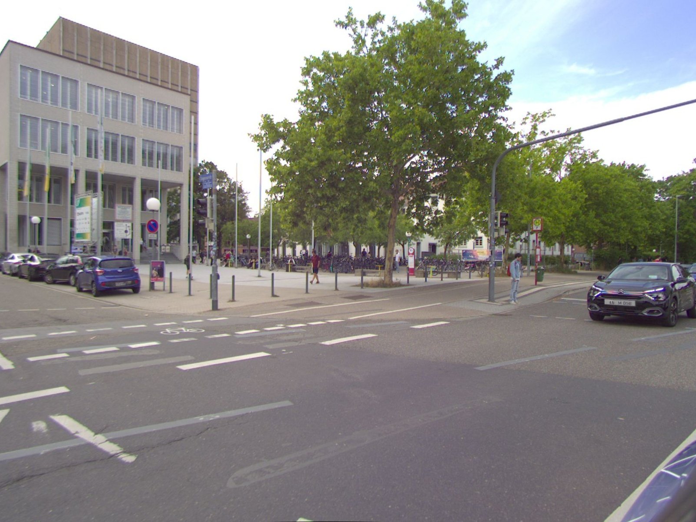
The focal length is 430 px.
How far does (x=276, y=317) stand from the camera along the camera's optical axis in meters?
11.3

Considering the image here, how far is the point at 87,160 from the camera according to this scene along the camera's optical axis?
41091mm

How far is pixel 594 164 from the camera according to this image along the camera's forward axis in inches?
1608

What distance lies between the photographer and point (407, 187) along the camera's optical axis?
19.9 meters

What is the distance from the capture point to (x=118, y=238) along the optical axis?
48440 millimetres

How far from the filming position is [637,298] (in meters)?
10.4

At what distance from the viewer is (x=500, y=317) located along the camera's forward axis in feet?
39.6

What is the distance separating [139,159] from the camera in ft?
147

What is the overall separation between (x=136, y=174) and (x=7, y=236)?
12.9 meters

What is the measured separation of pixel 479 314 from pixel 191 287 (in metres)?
13.2

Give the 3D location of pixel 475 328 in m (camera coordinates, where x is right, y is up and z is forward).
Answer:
(2.83, -1.44, 9.75)

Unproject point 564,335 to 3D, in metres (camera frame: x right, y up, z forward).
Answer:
(4.32, -1.43, 8.85)

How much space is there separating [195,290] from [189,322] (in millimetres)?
9185

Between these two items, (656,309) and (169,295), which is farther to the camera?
(169,295)

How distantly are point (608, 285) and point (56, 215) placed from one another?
1952 inches

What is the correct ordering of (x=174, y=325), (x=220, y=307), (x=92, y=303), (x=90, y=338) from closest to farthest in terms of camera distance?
(x=90, y=338)
(x=174, y=325)
(x=220, y=307)
(x=92, y=303)

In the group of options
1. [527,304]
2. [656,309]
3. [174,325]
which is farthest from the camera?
[527,304]

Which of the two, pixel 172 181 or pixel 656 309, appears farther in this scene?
pixel 172 181

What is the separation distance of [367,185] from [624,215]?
3137 cm

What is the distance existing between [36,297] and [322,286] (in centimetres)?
1140

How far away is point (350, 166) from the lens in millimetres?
17168

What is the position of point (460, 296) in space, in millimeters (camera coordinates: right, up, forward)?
(4250, -1310, 16585)

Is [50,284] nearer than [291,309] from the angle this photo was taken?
No
